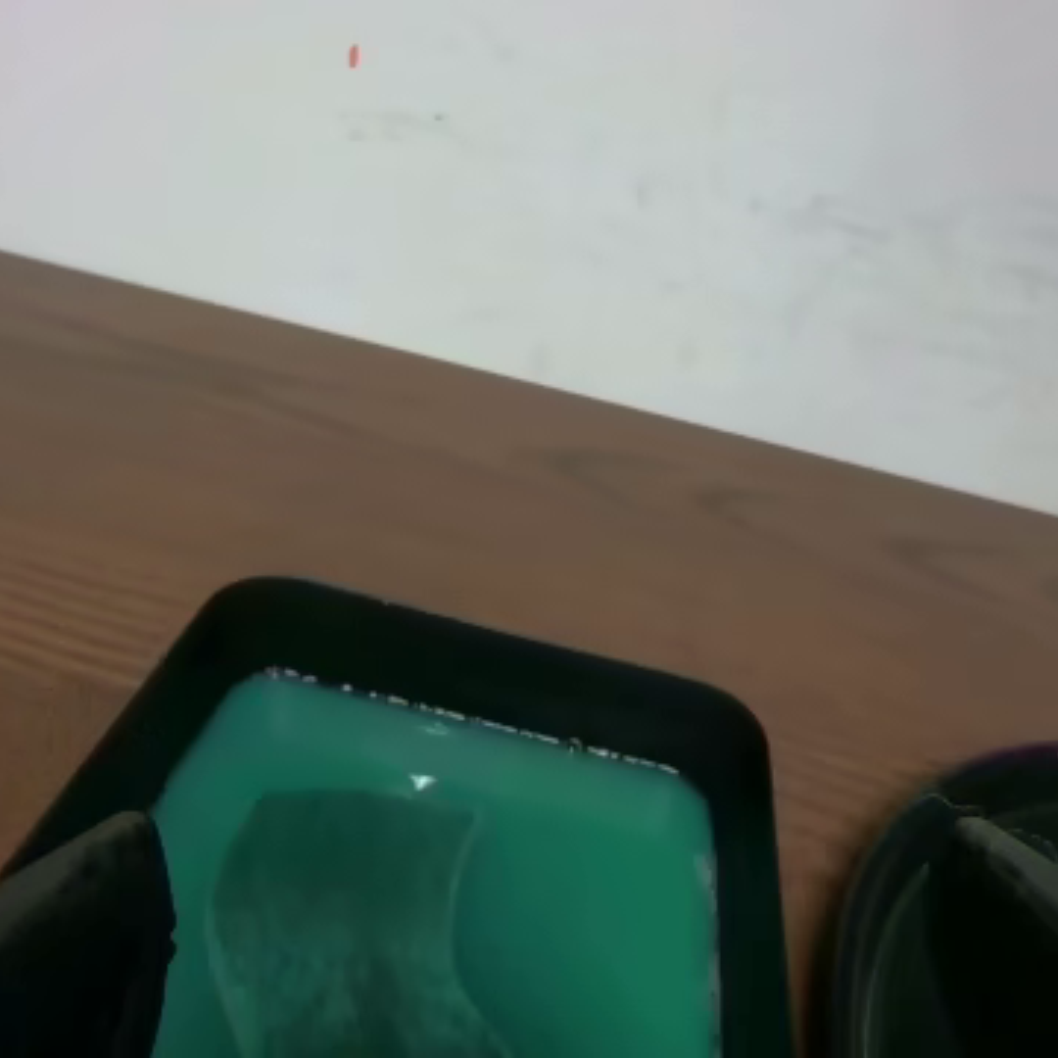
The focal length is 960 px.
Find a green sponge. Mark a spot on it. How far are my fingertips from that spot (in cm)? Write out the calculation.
Where the fingertips would meet: at (540, 869), depth ≈ 9.5 cm
Green sponge: at (339, 877), depth ≈ 24.5 cm
Ahead = object depth - fingertip depth = 24.5 - 9.5 = 15.0 cm
Right of the fingertips ≈ -5.3 cm
Down from the fingertips ≈ 5.5 cm
Distance = √(ahead² + right² + down²) = √(15.0² + (-5.3)² + 5.5²) = 16.8 cm
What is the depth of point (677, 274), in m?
0.567
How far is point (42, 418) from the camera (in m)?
0.458
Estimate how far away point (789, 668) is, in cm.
41.7
